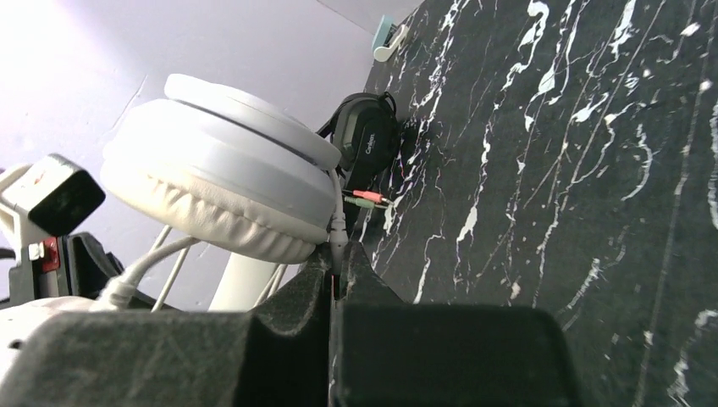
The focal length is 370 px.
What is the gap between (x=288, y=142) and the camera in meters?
0.12

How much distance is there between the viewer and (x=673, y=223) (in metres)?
0.15

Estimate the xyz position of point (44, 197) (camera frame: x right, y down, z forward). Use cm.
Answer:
(-18.8, -0.6, 21.6)

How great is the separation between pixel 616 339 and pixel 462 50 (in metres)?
0.31

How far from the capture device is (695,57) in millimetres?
168

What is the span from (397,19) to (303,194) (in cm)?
62.7

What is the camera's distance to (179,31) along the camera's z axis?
57.6 centimetres

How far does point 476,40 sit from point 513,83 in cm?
10.6

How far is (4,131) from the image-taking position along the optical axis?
1.584 ft

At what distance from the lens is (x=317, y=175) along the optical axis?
12.6cm

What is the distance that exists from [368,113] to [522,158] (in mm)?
202

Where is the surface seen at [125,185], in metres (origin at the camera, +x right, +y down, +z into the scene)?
(-0.069, -0.007, 0.107)

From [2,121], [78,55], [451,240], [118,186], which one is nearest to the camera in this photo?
[118,186]

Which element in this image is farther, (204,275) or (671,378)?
(204,275)

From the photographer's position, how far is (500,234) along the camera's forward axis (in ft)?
0.77

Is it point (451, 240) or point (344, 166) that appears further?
point (344, 166)

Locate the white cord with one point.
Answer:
(336, 241)

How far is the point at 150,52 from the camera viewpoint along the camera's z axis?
55.8 centimetres
